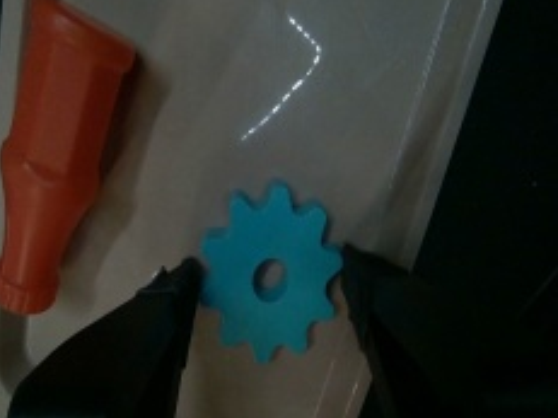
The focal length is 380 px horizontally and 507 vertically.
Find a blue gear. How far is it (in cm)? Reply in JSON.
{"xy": [269, 317], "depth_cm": 14.5}
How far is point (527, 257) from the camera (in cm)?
15.5
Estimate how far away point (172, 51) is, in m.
0.13
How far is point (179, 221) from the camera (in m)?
0.14
